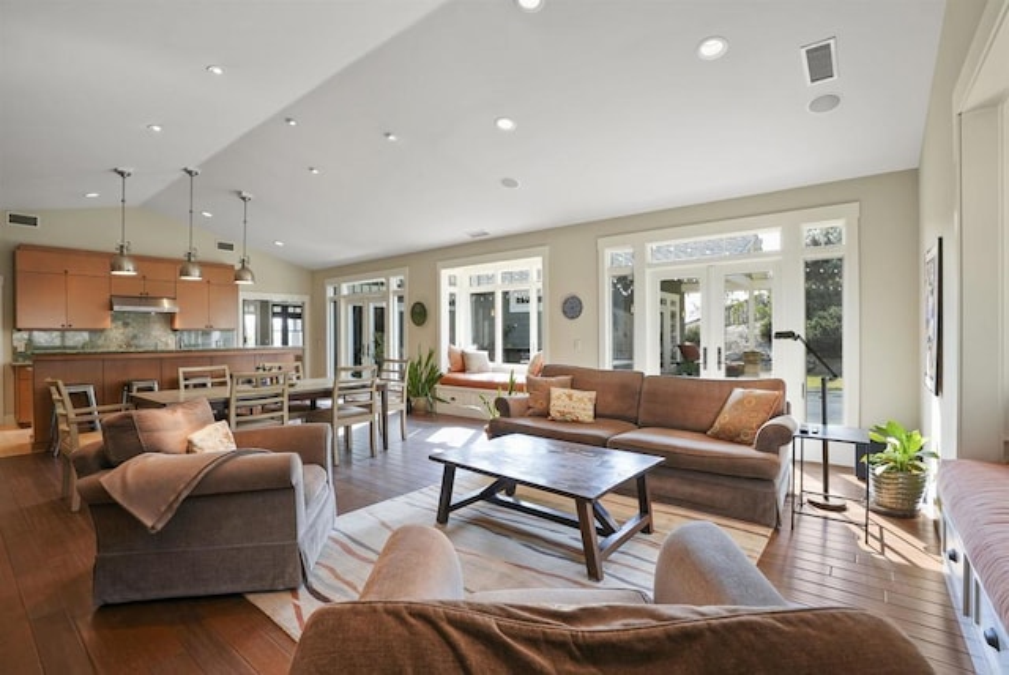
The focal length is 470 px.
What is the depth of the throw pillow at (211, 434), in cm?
256.6
